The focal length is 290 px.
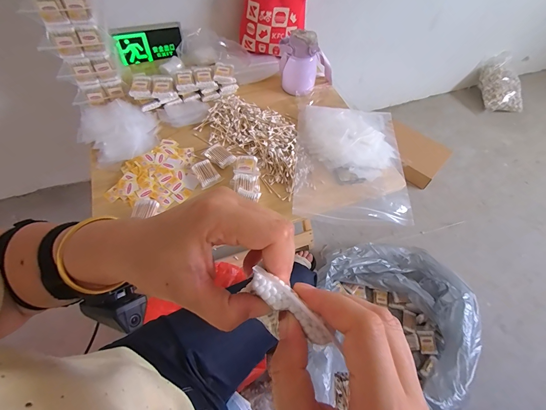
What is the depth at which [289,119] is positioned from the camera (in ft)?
2.770

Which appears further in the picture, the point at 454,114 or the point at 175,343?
the point at 454,114

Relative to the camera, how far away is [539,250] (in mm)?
1215

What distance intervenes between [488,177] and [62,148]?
1978mm

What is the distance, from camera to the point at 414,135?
1.371 metres

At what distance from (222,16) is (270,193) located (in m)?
0.703

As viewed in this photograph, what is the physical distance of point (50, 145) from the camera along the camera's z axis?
1.113 m

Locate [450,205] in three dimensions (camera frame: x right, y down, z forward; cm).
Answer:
(81.4, 0.3, 131.0)

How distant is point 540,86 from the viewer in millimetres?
1813

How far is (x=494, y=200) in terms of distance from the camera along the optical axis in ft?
4.359

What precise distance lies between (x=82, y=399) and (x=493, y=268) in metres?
1.416

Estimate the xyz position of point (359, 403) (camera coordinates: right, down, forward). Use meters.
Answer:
(0.038, 0.088, 0.126)

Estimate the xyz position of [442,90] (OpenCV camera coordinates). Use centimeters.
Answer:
(101.5, -68.4, 170.9)

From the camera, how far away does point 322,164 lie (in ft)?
2.407

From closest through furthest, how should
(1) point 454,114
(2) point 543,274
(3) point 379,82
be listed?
(2) point 543,274, (3) point 379,82, (1) point 454,114

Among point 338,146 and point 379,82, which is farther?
point 379,82

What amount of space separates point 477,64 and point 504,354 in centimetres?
151.0

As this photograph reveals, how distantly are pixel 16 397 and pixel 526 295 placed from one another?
1.509 meters

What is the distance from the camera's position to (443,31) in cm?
132.6

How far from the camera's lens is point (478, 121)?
5.386 feet

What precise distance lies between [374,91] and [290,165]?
3.373 feet

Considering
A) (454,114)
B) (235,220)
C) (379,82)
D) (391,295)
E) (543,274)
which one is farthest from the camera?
(454,114)

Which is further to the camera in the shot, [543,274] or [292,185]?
[543,274]
